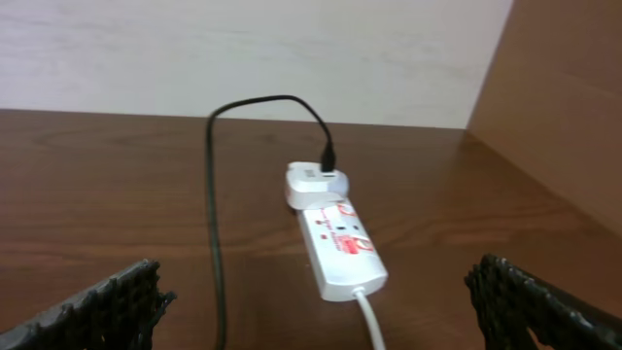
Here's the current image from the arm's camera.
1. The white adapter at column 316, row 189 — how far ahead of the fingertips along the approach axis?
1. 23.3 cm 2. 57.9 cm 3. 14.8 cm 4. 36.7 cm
1. 23.3 cm
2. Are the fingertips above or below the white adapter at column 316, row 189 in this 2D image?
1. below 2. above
1. below
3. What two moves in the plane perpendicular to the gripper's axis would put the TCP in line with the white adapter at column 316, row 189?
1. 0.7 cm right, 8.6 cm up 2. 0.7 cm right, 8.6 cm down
2. 0.7 cm right, 8.6 cm down
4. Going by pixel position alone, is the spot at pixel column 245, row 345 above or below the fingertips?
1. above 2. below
2. below
